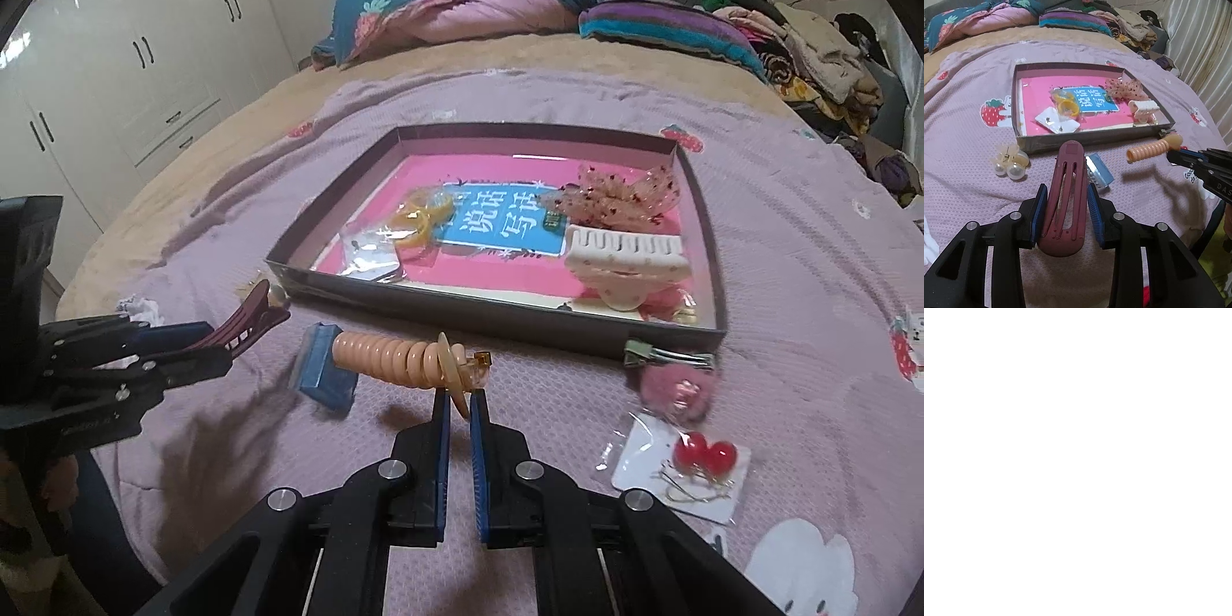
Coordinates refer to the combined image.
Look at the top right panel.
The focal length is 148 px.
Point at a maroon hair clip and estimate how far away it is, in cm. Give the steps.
Position in the image: (1065, 199)
Endpoints: (1048, 195), (1086, 203)
Apparent size = √((1086 - 1048)² + (203 - 195)²) = 39 px
Actual size ≈ 3.0 cm
Depth = focal length · actual size / apparent size = 148 · 3.0 / 39 = 11.4 cm
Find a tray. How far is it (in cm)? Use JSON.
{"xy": [1090, 138], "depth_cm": 20.0}
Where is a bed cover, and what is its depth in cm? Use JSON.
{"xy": [959, 192], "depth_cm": 14.7}
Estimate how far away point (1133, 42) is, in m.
1.237
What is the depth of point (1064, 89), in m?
0.298
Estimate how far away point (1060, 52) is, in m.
0.427
